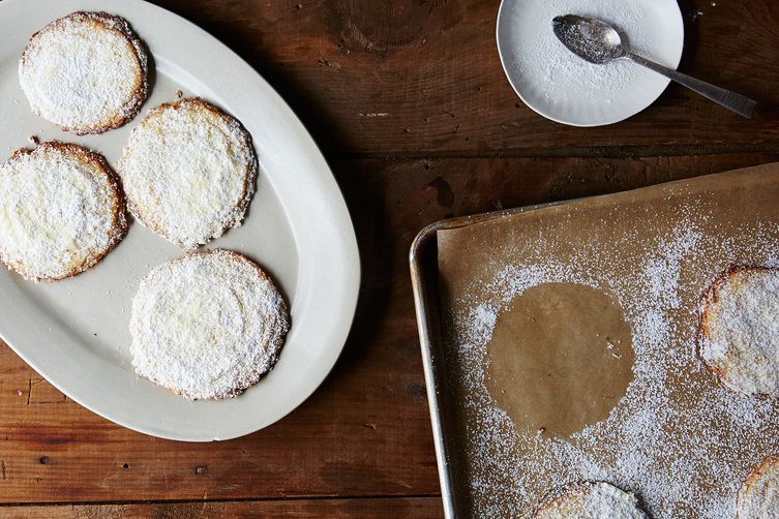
How far does the camera sit from the metal spoon? Round it. Tell me briefly.
24 inches or so.

Before I go further, how long is the spoon handle? Round it. Tell me briefly.
Roughly 4 inches at its longest.

How long do you think the metal spoon is? Round it. Tell me briefly.
My estimate is 6 inches.

